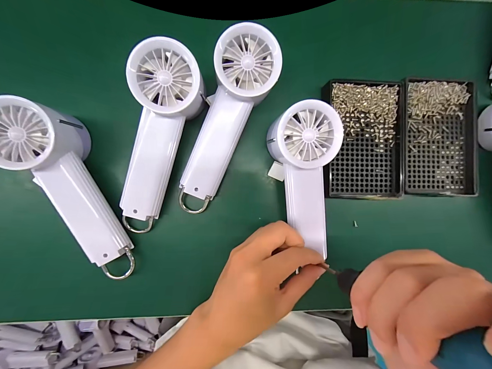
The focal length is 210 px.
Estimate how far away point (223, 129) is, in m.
0.203
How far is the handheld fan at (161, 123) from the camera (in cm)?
21.2
